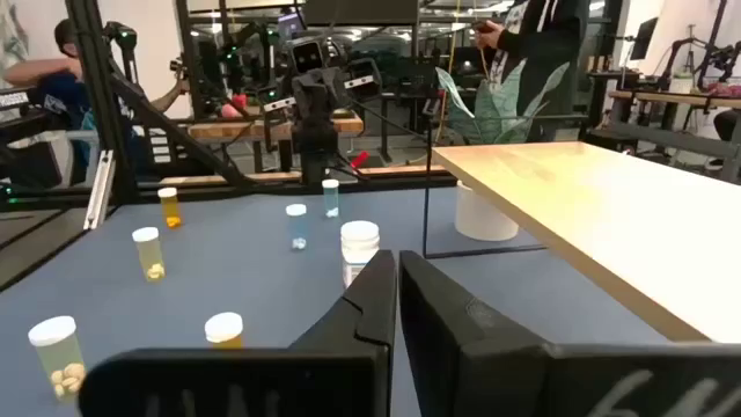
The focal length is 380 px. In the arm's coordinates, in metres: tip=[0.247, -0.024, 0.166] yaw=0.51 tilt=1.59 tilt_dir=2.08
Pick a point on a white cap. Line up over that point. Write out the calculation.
White cap: pixel (54, 329)
Where the gripper would land: below the image
Error right in the image ≈ -0.246 m
Error up in the image ≈ 0.138 m
Image right, in the arm's axes = (cos(yaw), sin(yaw)) = (cos(0.51), sin(0.51)) = (0.873, 0.488)
Image up, in the arm's axes = (-sin(yaw), cos(yaw)) = (-0.488, 0.873)
Move = error right × image right + error up × image up = -0.246 × (0.873, 0.488) + 0.138 × (-0.488, 0.873) = (-0.282, 0.000) m
New position = tip + move = (0.247, -0.024) + (-0.282, 0.000) = (-0.035, -0.024) m
Distance to move = √((-0.282)² + 0.000²) = 0.282 m
Lined up already (within 0.02 m)? 0.282 ≥ 0.02, so no
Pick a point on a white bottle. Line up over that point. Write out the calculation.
White bottle: pixel (359, 232)
Where the gripper would land: below the image
Error right in the image ≈ -0.018 m
Error up in the image ≈ 0.258 m
Image right, in the arm's axes = (cos(yaw), sin(yaw)) = (cos(0.51), sin(0.51)) = (0.873, 0.488)
Image up, in the arm's axes = (-sin(yaw), cos(yaw)) = (-0.488, 0.873)
Move = error right × image right + error up × image up = -0.018 × (0.873, 0.488) + 0.258 × (-0.488, 0.873) = (-0.142, 0.216) m
New position = tip + move = (0.247, -0.024) + (-0.142, 0.216) = (0.105, 0.192) m
Distance to move = √((-0.142)² + 0.216²) = 0.258 m
Lined up already (within 0.02 m)? 0.258 ≥ 0.02, so no
